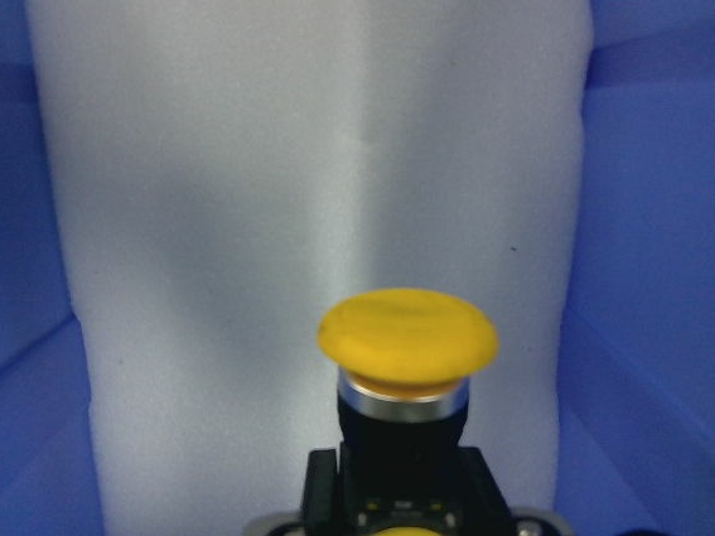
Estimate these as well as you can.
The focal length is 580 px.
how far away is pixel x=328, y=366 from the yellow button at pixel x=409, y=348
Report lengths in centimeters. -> 10.6 centimeters
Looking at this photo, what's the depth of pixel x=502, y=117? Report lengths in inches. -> 8.0 inches
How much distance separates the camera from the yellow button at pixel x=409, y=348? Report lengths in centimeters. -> 12.7 centimeters
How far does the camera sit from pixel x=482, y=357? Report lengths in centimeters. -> 13.0 centimeters
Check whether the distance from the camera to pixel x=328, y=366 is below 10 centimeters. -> no
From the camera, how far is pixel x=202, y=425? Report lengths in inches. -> 9.3 inches
